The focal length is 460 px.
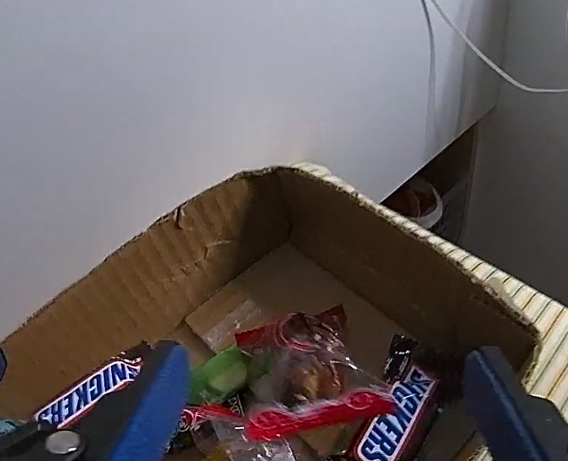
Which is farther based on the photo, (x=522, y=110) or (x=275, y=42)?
(x=522, y=110)

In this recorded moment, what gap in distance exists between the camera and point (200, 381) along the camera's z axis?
21.1cm

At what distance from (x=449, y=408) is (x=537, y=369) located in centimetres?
5.4

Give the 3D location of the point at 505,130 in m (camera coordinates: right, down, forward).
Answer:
(0.293, -0.135, 0.557)

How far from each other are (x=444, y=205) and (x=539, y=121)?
0.197 meters

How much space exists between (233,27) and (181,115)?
0.062m

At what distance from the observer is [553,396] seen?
0.185 m

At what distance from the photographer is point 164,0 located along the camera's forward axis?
0.220 metres

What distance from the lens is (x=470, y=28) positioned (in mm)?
421

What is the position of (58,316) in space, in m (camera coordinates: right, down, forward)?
(-0.109, 0.041, 0.200)

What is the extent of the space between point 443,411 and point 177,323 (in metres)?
0.146

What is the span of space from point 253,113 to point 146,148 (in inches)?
3.16

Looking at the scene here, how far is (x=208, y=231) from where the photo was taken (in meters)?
0.240

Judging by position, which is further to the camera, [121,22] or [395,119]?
[395,119]

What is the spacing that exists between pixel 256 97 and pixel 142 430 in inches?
9.94

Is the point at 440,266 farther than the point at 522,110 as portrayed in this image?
No

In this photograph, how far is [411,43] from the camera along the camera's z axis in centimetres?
37.5

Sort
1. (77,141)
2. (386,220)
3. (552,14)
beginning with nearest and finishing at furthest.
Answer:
(386,220)
(77,141)
(552,14)

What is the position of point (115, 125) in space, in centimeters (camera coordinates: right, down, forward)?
(-9.4, -5.8, 24.1)

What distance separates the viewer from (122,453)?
73mm

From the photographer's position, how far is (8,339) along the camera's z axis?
18.6 cm

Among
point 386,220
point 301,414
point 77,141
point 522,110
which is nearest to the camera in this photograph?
point 301,414

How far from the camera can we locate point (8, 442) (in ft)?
0.271
